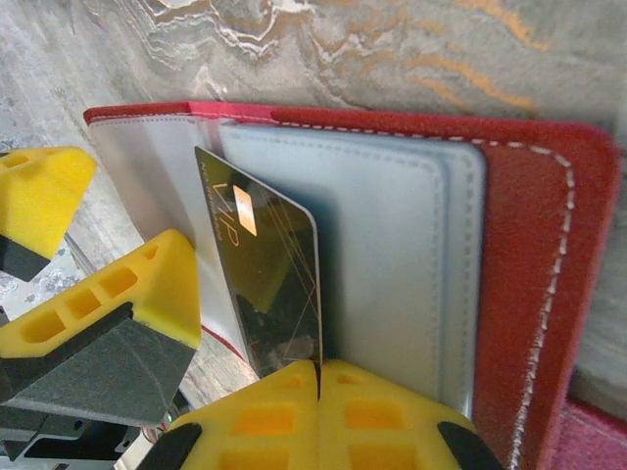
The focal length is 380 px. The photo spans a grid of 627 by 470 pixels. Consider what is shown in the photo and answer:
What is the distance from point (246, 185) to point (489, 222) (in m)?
0.056

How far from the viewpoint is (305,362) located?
89mm

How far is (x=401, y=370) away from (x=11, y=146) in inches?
25.13

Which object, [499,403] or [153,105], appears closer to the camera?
[499,403]

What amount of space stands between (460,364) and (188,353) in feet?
0.336

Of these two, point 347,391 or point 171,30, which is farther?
point 171,30

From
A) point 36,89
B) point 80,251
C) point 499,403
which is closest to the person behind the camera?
point 499,403

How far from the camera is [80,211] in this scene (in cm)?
36.3

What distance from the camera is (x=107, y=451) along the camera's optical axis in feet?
0.448

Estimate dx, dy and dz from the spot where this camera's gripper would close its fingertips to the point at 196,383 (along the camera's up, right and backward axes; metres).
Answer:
(-0.070, -0.086, -0.179)

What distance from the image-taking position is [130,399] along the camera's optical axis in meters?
0.124

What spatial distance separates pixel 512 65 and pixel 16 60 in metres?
0.380

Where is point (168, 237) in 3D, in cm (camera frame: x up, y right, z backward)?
(-0.1, -5.2, -13.6)

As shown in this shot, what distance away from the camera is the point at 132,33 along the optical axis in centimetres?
12.2

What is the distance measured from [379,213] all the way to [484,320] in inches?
0.91

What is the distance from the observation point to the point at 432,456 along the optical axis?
5.5 cm

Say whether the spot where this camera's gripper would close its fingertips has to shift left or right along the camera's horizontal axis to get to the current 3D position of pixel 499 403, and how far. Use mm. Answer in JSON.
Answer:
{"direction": "right", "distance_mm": 30}

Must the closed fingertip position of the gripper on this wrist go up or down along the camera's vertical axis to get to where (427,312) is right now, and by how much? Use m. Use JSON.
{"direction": "up", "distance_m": 0.023}

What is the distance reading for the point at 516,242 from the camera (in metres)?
0.050

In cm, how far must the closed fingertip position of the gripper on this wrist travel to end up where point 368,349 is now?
1.9

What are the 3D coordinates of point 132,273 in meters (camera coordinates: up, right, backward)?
(-0.013, -0.061, -0.127)

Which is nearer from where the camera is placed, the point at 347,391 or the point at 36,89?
the point at 347,391

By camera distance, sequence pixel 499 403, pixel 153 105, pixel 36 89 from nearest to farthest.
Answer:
1. pixel 499 403
2. pixel 153 105
3. pixel 36 89

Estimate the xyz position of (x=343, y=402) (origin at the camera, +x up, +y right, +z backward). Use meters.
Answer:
(-0.031, 0.005, -0.071)

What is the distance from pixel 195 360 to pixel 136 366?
0.431 feet

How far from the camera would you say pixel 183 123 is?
0.352ft

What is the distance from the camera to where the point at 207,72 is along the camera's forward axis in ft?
0.322
